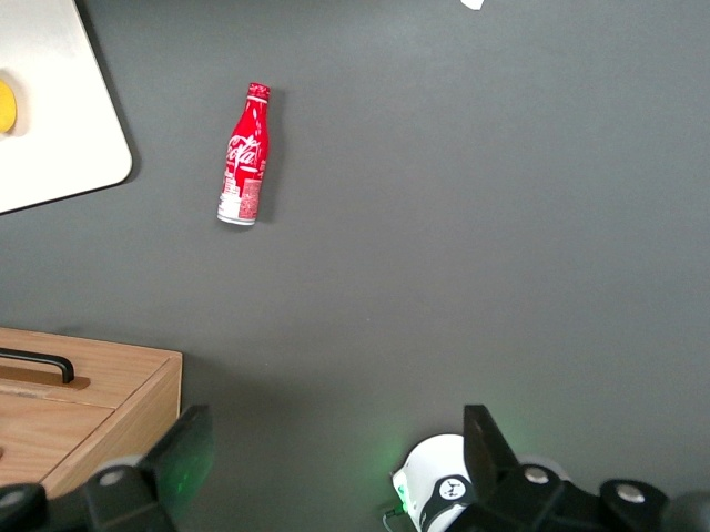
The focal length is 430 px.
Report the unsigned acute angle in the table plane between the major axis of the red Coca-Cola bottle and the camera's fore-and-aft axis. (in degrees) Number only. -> 15
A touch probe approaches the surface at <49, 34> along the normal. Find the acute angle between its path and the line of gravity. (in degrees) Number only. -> 5
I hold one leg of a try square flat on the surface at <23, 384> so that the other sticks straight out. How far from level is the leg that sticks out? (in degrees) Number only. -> 0
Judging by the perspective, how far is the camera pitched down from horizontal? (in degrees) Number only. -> 77
